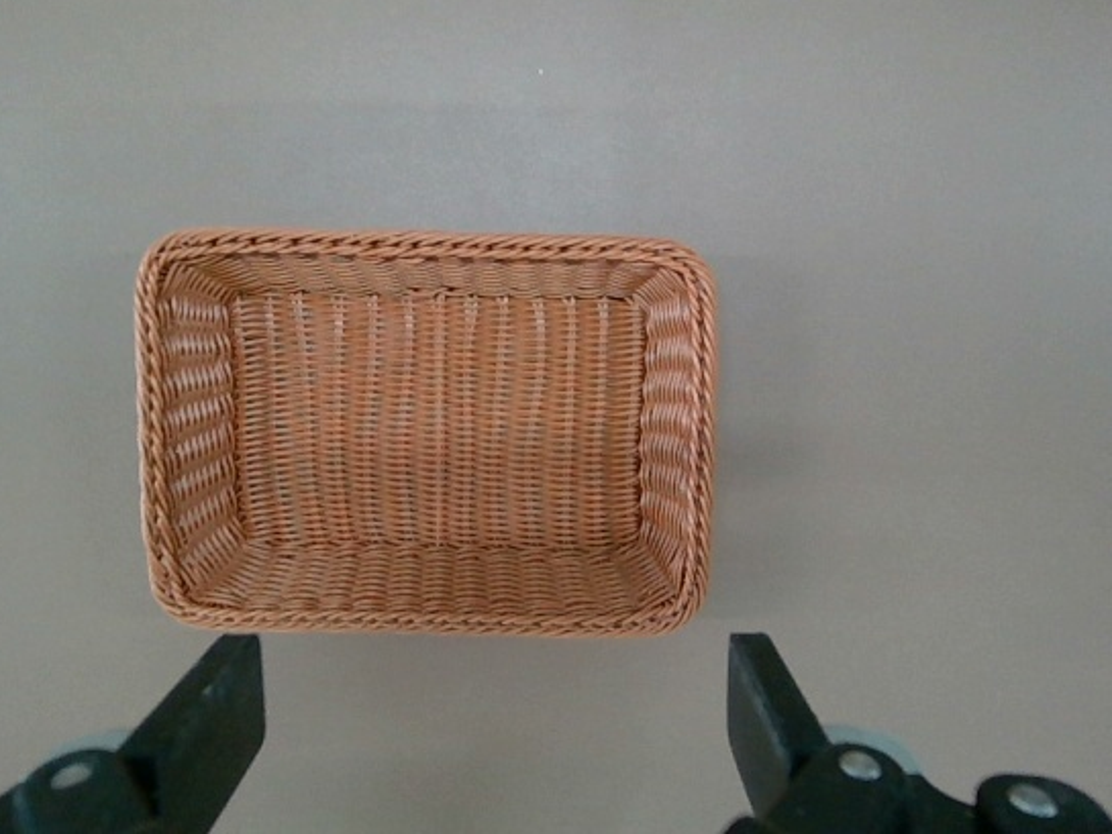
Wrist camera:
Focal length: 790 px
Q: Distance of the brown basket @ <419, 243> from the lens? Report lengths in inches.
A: 18.0in.
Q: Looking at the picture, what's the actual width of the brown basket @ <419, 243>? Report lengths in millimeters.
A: 238mm.
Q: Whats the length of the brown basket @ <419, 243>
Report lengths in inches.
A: 13.2in.
